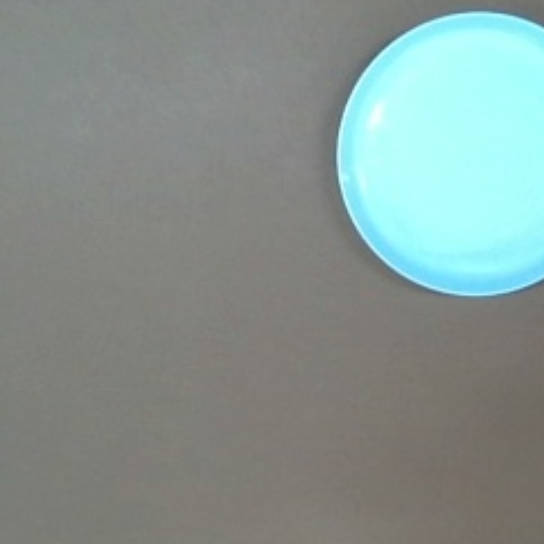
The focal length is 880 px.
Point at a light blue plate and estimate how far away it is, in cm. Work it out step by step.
Pixel: (479, 134)
Edge pixels: (477, 14), (477, 294)
Span in pixels = 294 - 14 = 280 px
Actual span: about 18.5 cm
Depth = focal length * actual span / span in pixels = 880 * 18.5 / 280 = 58.1 cm
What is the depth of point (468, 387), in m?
0.63
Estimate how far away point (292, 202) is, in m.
0.61
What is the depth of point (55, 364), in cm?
63.3
